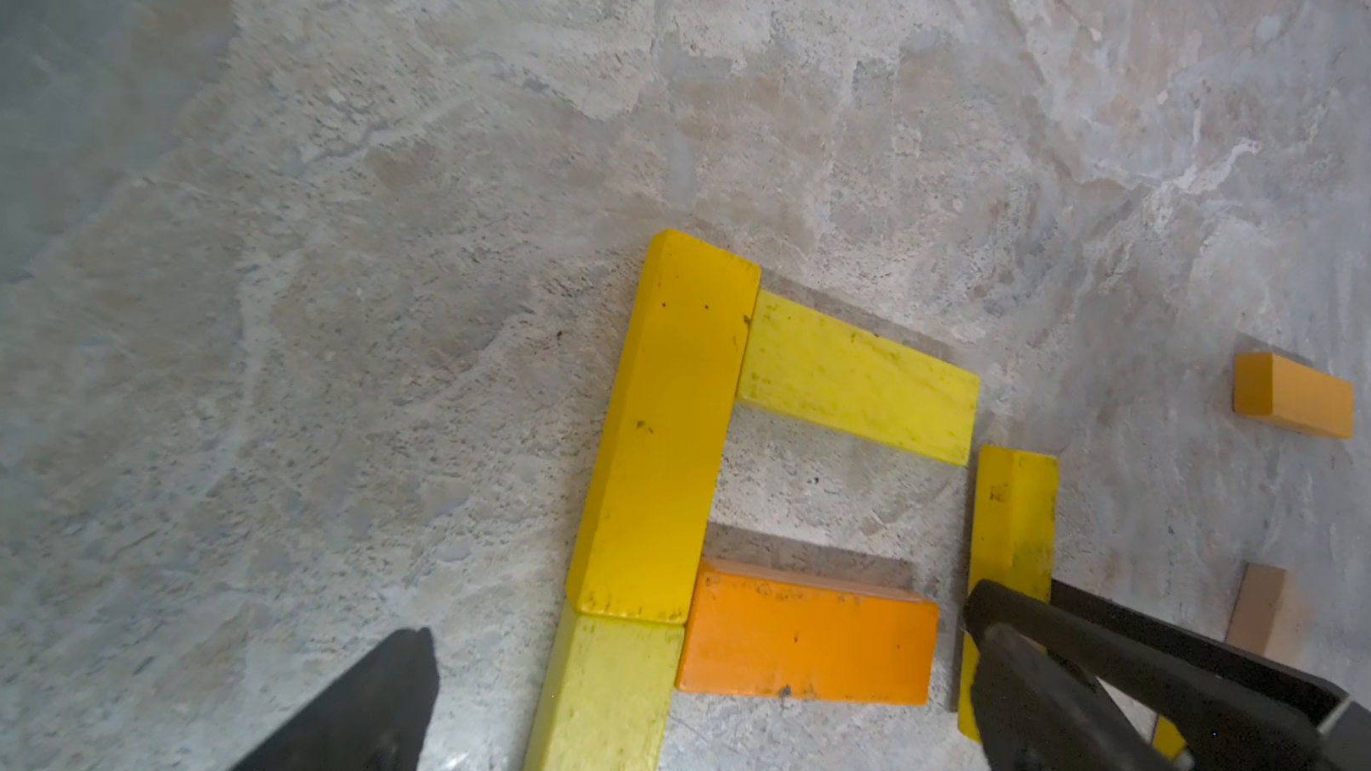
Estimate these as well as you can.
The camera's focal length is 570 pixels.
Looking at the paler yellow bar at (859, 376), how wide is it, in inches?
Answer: 1.1
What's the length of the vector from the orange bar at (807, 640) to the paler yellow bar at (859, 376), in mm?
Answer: 69
